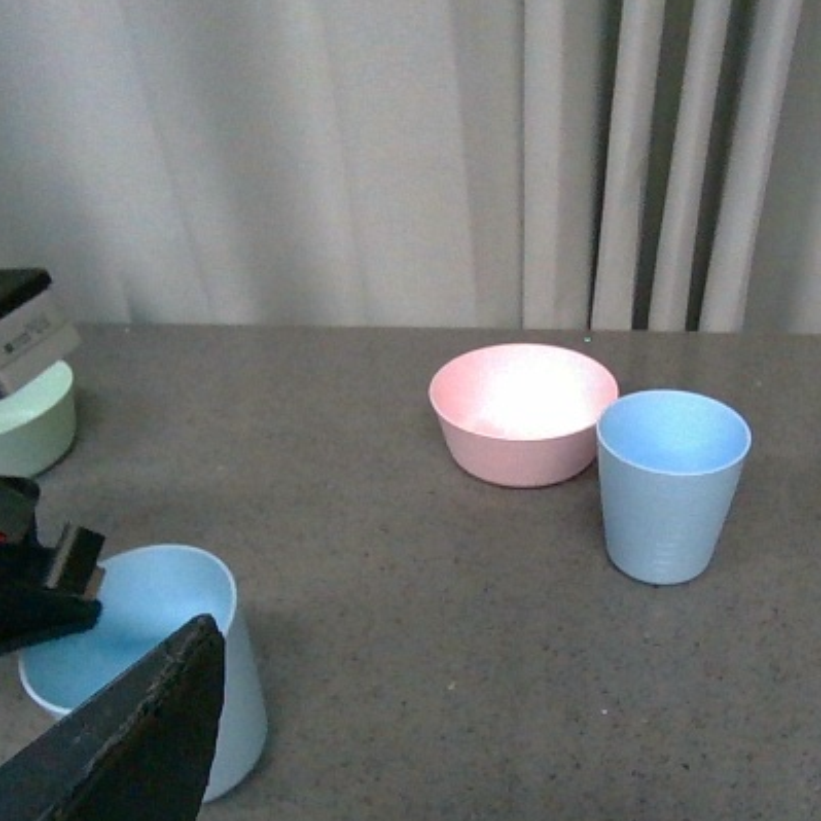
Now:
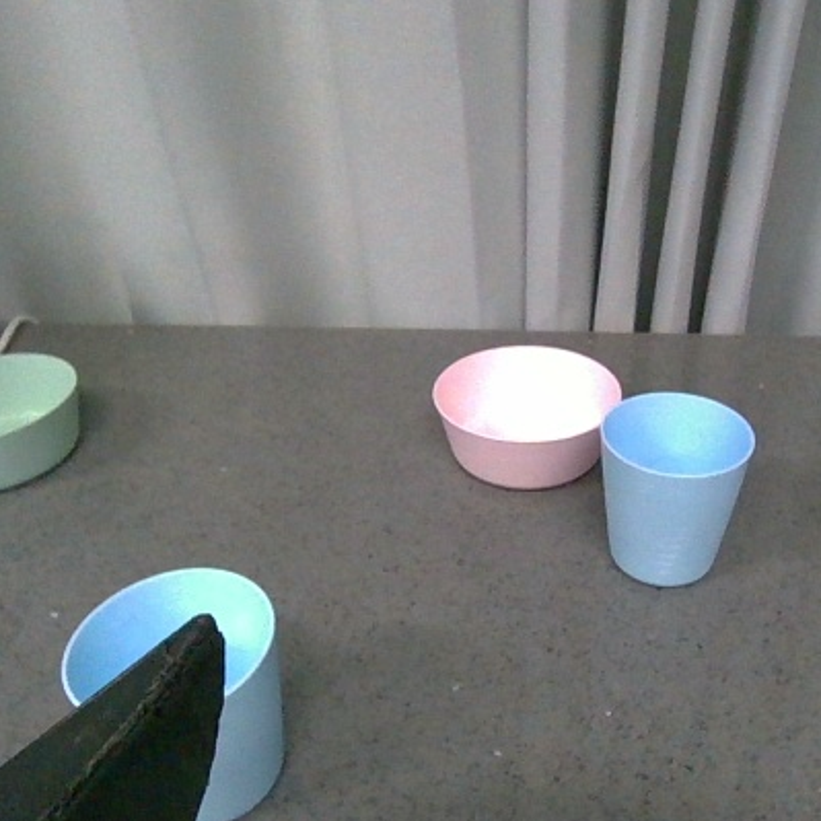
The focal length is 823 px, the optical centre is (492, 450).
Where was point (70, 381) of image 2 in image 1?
[67, 380]
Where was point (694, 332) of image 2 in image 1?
[692, 329]
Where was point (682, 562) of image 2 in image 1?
[678, 560]
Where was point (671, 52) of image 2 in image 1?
[668, 49]
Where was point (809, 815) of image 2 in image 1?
[805, 813]
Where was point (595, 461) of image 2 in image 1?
[591, 459]
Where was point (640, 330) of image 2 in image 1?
[638, 327]
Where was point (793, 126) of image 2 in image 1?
[790, 123]
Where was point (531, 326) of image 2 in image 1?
[529, 323]
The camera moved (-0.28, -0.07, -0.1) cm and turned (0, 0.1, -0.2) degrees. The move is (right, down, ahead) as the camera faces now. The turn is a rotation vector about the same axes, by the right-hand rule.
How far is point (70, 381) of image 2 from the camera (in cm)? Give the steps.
Same point in image 1: (67, 380)
Lens distortion: small
With the camera's turn undone = (67, 380) rotated by (0, -0.1, 0.2) degrees = (65, 378)
Parallax in x = 65 - 70 = -5 px, too small to triangulate
Depth ≈ 57.0 cm
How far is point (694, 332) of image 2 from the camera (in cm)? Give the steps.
Same point in image 1: (692, 329)
Lens distortion: small
With the camera's turn undone = (692, 329) rotated by (0, -0.1, 0.2) degrees = (691, 330)
Parallax in x = 691 - 694 = -3 px, too small to triangulate
Depth ≈ 71.6 cm
